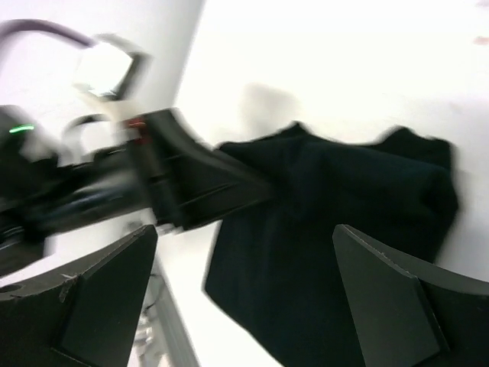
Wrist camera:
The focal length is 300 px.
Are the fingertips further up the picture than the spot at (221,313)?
Yep.

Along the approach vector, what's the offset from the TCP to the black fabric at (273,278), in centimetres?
Close to 5.0 centimetres.

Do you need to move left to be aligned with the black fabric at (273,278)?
nope

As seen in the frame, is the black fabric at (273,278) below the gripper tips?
Yep.

